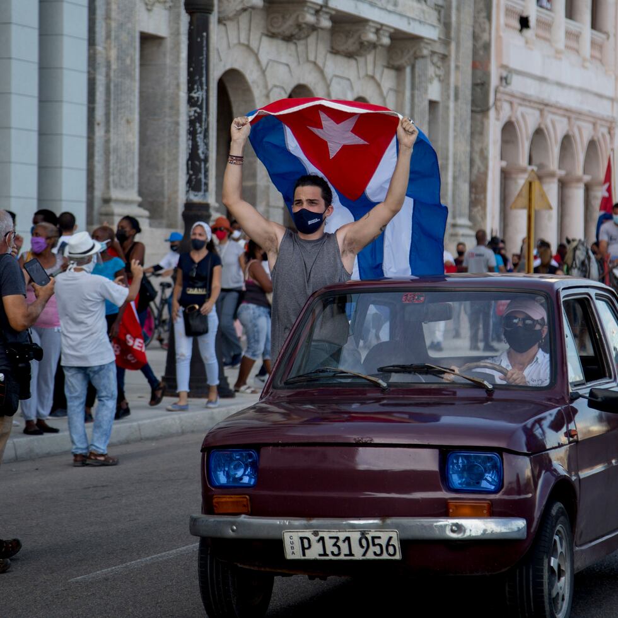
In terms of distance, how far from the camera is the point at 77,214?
20219 millimetres

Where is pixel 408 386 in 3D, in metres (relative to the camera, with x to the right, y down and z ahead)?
(0.42, 0.33, 5.79)

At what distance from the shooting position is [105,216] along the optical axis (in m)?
21.3

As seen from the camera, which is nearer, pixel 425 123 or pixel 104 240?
pixel 104 240

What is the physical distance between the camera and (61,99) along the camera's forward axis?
19.8 m

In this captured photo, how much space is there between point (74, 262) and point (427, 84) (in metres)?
22.6

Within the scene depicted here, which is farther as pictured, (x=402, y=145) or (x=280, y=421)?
(x=402, y=145)

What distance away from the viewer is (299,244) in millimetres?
6812

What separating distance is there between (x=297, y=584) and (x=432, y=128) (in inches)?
1082

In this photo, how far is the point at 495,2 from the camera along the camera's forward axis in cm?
3531

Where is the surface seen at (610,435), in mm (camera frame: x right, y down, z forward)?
(1338, 562, 6090)

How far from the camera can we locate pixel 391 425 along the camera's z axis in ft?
16.9

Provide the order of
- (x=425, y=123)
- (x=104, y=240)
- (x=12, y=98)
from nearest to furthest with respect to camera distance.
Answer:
(x=104, y=240) < (x=12, y=98) < (x=425, y=123)

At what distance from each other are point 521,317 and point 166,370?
9.23 meters

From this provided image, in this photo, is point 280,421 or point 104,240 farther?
point 104,240

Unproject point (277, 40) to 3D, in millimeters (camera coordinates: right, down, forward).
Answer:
(-624, -5260, 26875)

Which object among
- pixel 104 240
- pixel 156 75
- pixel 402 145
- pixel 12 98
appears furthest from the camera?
pixel 156 75

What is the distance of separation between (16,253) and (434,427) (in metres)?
4.65

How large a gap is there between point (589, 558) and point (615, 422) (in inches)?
27.6

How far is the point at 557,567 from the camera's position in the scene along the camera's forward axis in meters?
5.29

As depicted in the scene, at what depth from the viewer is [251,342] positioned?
15883 mm

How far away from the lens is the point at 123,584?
6555mm

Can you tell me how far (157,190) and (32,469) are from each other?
12958 mm
